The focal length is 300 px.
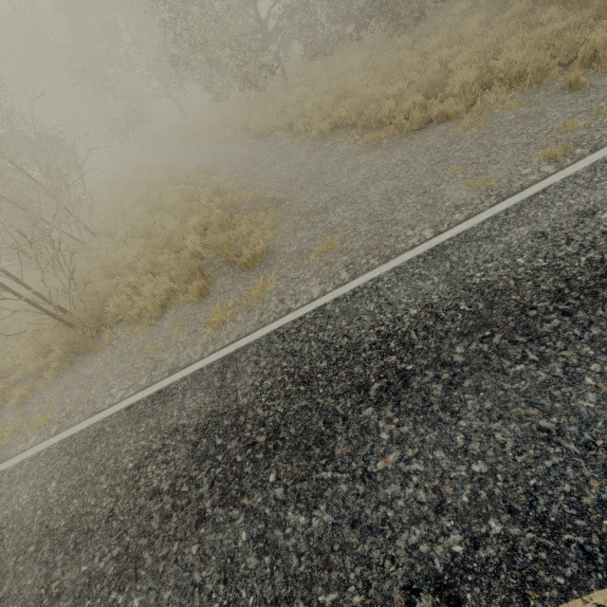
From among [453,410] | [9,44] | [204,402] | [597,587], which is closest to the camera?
[597,587]

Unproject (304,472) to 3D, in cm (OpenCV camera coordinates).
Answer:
(1, 166, 298)

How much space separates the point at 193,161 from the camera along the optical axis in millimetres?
15906

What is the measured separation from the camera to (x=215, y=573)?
8.98 ft

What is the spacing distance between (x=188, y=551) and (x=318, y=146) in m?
10.3

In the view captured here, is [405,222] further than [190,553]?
Yes

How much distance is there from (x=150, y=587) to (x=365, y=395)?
276 cm

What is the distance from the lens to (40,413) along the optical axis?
20.2 ft

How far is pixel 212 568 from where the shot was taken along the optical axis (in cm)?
277

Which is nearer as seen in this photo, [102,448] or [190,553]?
[190,553]

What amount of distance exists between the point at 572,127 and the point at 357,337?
5097mm

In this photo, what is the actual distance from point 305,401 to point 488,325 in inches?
84.7

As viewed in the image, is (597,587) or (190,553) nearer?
(597,587)

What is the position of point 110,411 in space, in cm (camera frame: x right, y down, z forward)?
(-319, 178, 502)

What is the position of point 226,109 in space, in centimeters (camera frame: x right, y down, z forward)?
(-524, -1315, 2058)

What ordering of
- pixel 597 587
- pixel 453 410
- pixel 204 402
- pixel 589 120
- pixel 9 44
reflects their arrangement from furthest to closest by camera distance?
pixel 9 44
pixel 589 120
pixel 204 402
pixel 453 410
pixel 597 587

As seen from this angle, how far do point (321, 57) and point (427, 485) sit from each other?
21.2 m

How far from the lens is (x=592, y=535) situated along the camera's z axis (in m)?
1.97

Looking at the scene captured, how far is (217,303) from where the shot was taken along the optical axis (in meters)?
5.67

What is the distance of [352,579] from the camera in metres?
2.32

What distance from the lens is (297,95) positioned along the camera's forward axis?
13.1 meters

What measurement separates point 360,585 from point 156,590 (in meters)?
1.99

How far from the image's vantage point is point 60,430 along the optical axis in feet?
17.9
